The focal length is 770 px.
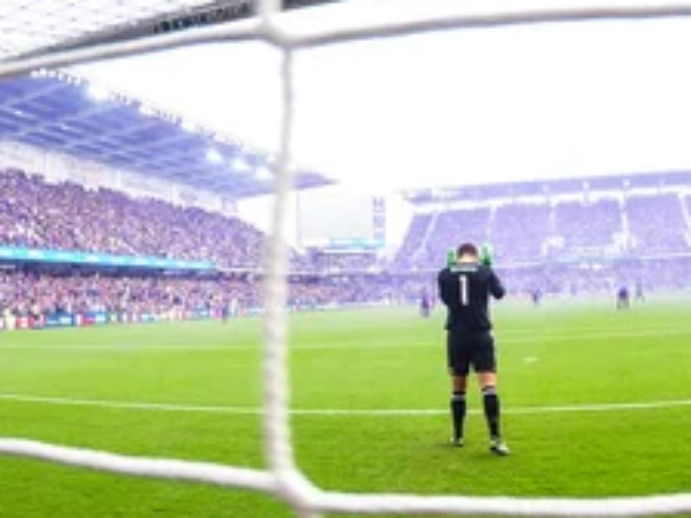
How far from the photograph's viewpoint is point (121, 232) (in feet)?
126

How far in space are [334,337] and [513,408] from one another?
35.2 feet

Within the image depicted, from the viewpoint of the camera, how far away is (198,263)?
41551mm

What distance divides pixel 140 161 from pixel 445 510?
129 feet

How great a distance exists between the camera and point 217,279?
4315 cm

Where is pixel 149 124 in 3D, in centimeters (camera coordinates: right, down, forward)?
(-732, -531, 3168)

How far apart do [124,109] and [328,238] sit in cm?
3122

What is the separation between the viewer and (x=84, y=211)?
36718 millimetres

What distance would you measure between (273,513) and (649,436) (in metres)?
2.73

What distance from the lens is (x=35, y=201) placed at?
34290mm

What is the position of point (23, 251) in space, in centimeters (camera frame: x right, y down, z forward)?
(-1190, -39, 3200)

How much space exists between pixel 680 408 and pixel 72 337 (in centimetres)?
1851

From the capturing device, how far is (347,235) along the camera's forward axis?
59450 millimetres

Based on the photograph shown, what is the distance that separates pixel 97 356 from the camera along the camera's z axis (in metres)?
14.8

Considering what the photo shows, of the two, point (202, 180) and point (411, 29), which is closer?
point (411, 29)

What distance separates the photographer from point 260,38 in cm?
111

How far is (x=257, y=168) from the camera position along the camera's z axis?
38.7 m

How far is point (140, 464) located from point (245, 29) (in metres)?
0.59

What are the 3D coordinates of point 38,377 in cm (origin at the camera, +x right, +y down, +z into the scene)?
(-407, 160, 1157)
